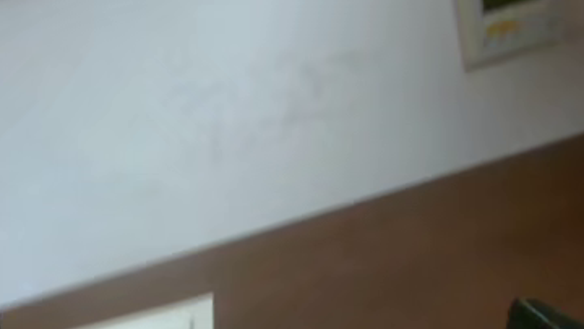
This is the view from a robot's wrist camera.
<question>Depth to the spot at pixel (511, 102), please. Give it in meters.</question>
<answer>Around 0.685 m.</answer>
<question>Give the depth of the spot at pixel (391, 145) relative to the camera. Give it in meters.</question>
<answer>The depth is 0.676 m.</answer>
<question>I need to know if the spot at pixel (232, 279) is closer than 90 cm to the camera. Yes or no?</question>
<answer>Yes.</answer>
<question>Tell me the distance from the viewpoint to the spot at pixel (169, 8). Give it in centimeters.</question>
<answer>Around 57.0 cm.</answer>
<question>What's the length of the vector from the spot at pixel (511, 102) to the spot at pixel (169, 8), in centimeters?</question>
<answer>Straight line: 43.9 cm.</answer>
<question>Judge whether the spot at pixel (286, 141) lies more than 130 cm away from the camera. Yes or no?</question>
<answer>No.</answer>
